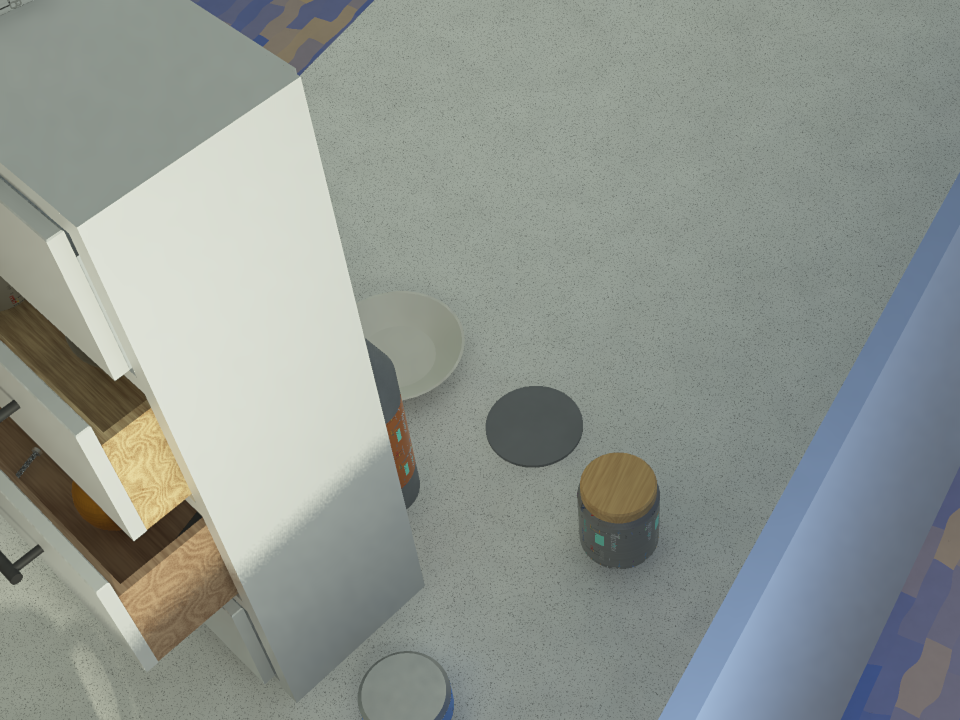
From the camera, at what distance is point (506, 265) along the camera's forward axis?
1566 mm

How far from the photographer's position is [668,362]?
57.38 inches

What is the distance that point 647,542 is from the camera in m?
1.279

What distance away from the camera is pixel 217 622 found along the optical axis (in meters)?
1.220

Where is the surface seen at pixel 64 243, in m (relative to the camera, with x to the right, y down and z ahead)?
(-0.243, -0.068, 0.787)

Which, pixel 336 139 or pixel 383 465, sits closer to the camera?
pixel 383 465

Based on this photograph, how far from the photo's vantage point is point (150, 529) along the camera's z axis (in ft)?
3.850

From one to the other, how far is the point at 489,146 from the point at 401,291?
0.906ft

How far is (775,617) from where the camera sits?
98.3 centimetres

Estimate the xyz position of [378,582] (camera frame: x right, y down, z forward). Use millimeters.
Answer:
(-94, 205, 1240)

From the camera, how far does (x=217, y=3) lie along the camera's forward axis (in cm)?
350.3

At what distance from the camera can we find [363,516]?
1155mm

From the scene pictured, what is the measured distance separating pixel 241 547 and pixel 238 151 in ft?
1.178

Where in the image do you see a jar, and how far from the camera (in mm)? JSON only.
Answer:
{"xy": [618, 510], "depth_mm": 1233}

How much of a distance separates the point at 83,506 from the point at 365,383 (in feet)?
0.923

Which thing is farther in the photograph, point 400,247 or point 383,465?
point 400,247

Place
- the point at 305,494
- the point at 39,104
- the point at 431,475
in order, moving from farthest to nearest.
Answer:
the point at 431,475 > the point at 305,494 > the point at 39,104

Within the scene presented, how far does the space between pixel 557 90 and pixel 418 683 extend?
849mm
